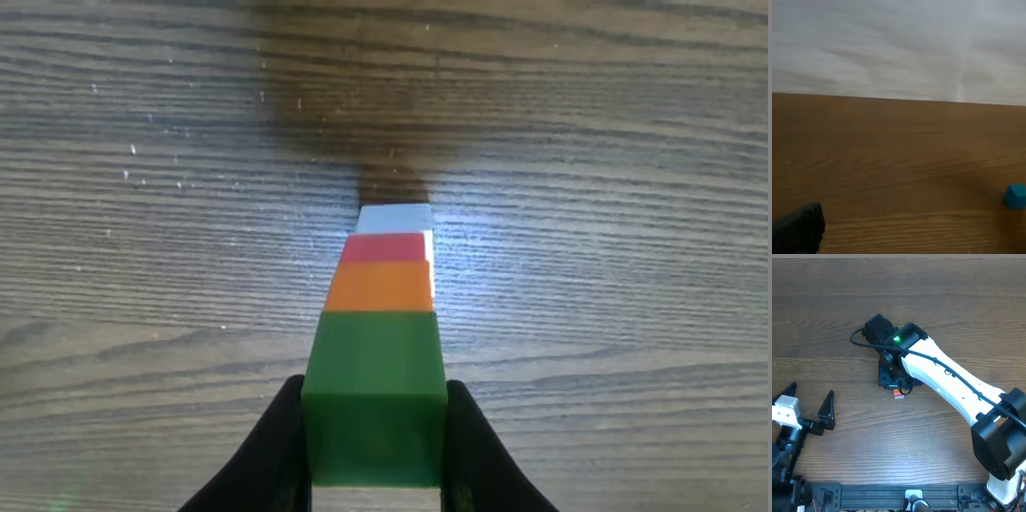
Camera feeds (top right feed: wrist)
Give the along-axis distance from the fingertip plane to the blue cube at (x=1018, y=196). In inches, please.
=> It's 8.1 in.
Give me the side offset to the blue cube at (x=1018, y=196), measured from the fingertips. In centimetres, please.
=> Just about 11.0 cm right.
